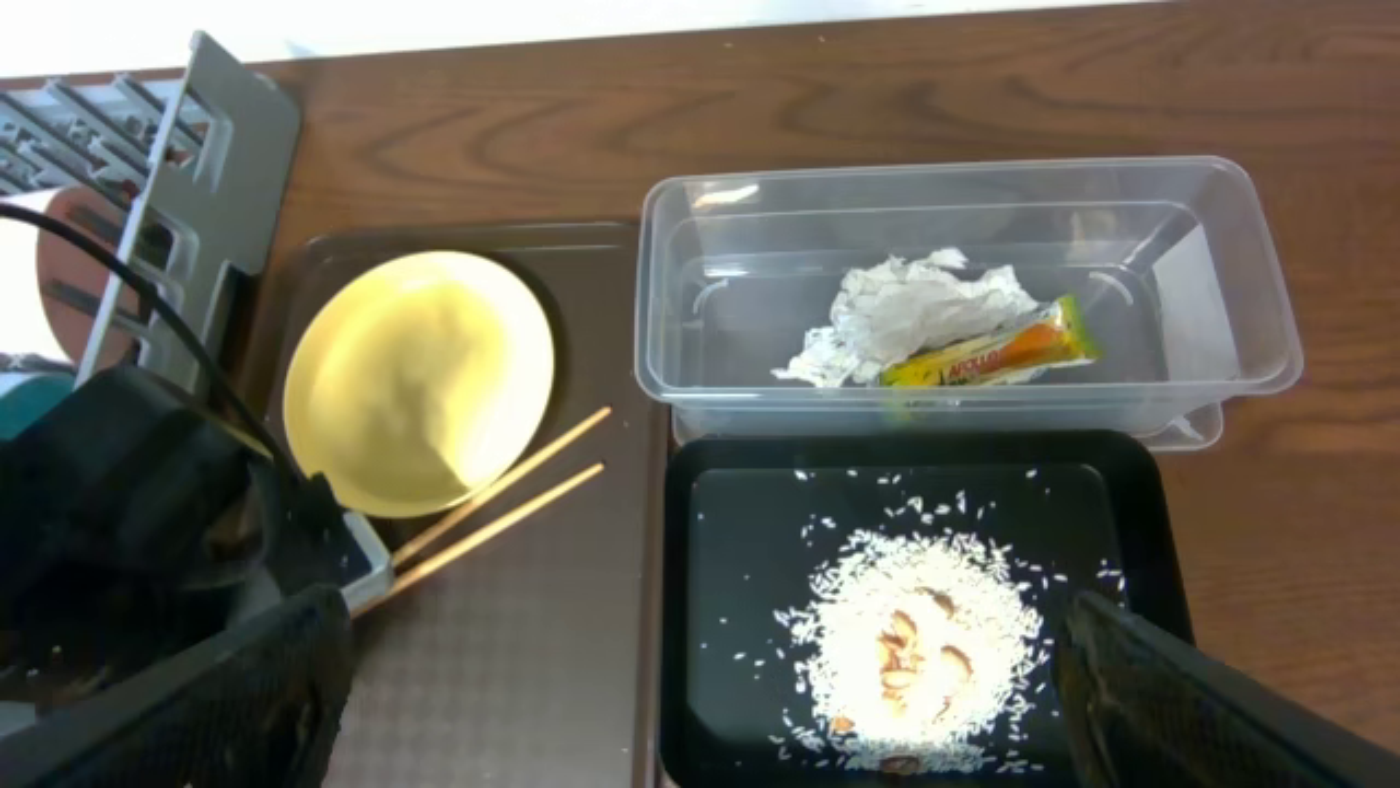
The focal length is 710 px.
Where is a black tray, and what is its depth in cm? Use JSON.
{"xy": [722, 504], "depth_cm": 43.5}
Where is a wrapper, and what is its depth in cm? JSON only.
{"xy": [987, 346], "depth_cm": 42.7}
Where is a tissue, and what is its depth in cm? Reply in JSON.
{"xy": [908, 307], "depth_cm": 44.0}
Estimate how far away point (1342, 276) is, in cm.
44.4
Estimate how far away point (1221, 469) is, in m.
0.412
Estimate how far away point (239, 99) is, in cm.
51.9
